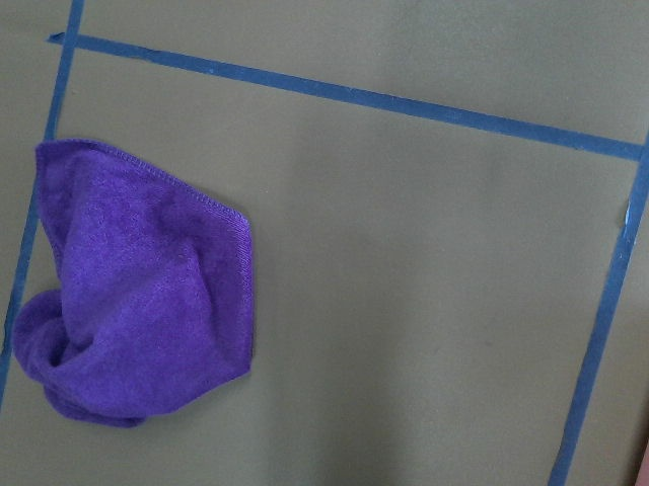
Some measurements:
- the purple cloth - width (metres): 0.126
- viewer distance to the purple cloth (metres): 0.289
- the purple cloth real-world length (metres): 0.189
